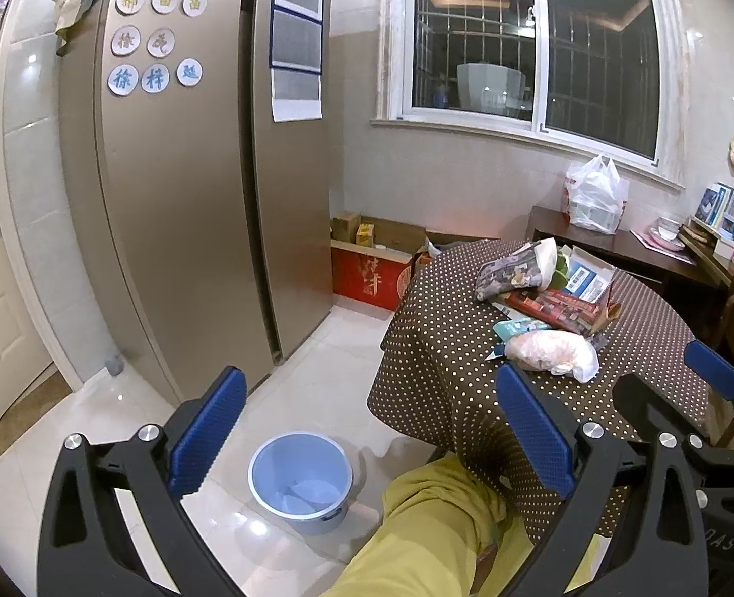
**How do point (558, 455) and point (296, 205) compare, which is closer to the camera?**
point (558, 455)

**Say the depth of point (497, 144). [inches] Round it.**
47 inches

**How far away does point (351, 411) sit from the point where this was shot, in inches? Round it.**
43 inches

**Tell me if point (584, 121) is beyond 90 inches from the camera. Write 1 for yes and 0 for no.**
0

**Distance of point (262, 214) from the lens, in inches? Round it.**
37 inches

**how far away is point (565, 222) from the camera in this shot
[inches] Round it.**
41 inches

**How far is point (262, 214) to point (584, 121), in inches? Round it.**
58 inches

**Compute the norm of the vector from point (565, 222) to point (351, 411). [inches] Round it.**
44 inches

